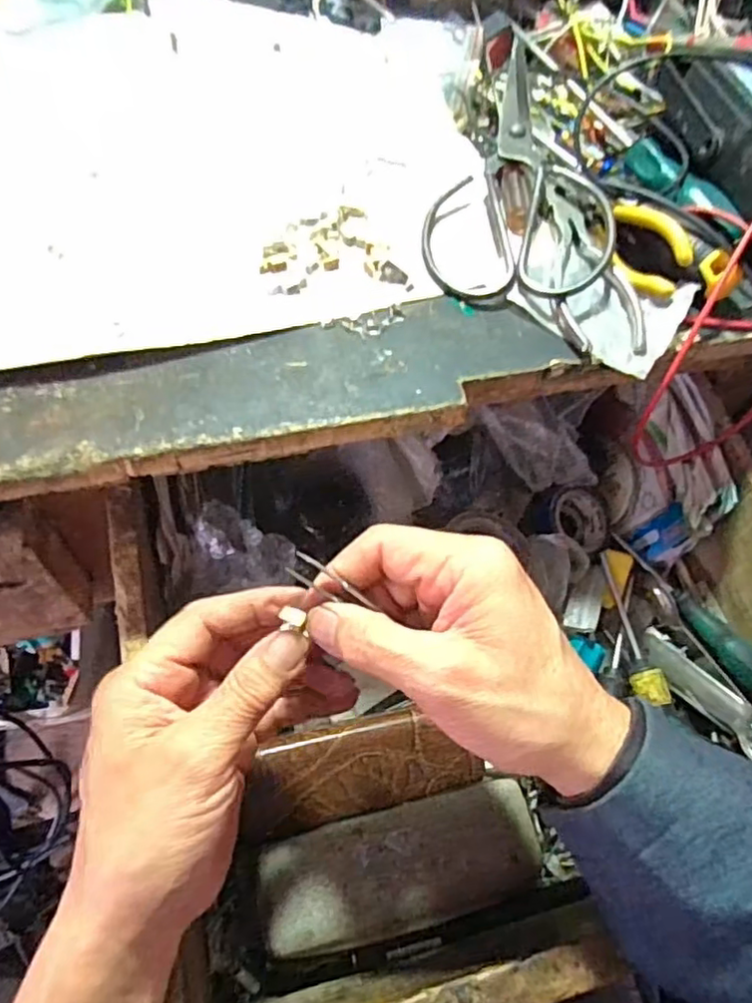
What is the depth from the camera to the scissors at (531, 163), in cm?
37.4
